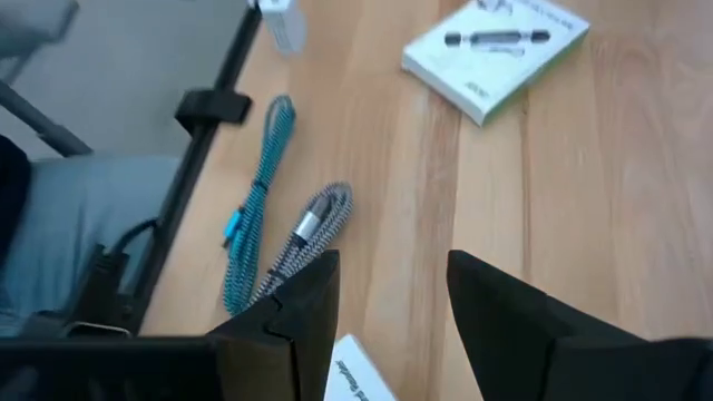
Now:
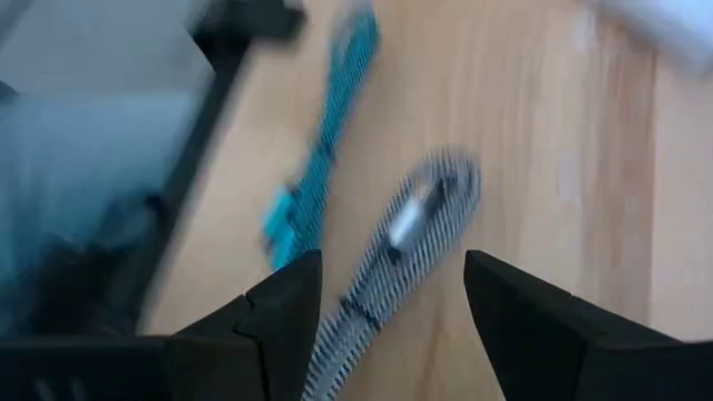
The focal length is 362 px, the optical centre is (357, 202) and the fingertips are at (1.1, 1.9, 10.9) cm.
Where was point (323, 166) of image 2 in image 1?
[260, 193]
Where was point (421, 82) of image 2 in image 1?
[322, 137]
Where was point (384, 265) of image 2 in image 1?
[292, 246]
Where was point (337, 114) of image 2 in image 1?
[268, 161]
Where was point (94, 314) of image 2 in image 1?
[115, 300]
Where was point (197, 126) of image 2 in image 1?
[183, 176]
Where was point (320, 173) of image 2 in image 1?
[258, 197]
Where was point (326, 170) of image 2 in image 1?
[262, 195]
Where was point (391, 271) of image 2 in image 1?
[295, 249]
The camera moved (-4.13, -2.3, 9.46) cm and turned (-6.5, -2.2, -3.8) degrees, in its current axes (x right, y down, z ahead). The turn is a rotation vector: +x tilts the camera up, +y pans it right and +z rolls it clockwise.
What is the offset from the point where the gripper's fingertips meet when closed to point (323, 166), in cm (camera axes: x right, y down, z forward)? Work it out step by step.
Match in image 1: (260, 193)
Lens distortion: small
Without the rotation = (260, 193) rotated by (6.5, 2.2, 3.8) degrees = (276, 146)
Shift in x = 276 - 323 = -47 px
Pixels from centre = 276 - 357 = -81 px
Depth = (focal length * move right - pixels from centre * move ahead) / shift = (362 * (-4.13) - (-81) * 9.46) / (-47) = (-1495.06 - (-766.26)) / (-47) = -728.8 / (-47) = 15.5 cm
Right of the camera = (x - centre x) * depth / focal length = (323 - 357) * 15.5 / 362 = -1.5 cm
Down from the camera = (y - centre y) * depth / focal length = (166 - 202) * 15.5 / 362 = -1.5 cm
From the fingertips = (right, down, depth) - fingertips = (-1.5, -1.5, 15.5) - (1.1, 1.9, 10.9) = (-2.6, -3.4, 4.6) cm
Is that point where the fingertips would close? no
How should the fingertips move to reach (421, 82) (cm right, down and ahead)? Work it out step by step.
Match in image 1: (322, 137)
Lens distortion: small
Without the rotation = (322, 137) rotated by (6.5, 2.2, 3.8) degrees = (341, 92)
Shift in x = 341 - 421 = -80 px
Pixels from centre = 341 - 357 = -16 px
Depth = (focal length * move right - pixels from centre * move ahead) / shift = (362 * (-4.13) - (-16) * 9.46) / (-80) = (-1495.06 - (-151.36)) / (-80) = -1343.7 / (-80) = 16.8 cm
Right of the camera = (x - centre x) * depth / focal length = (421 - 357) * 16.8 / 362 = 3.0 cm
Down from the camera = (y - centre y) * depth / focal length = (82 - 202) * 16.8 / 362 = -5.6 cm
From the fingertips = (right, down, depth) - fingertips = (3.0, -5.6, 16.8) - (1.1, 1.9, 10.9) = (1.9, -7.5, 5.9) cm
Is that point where the fingertips would close? no
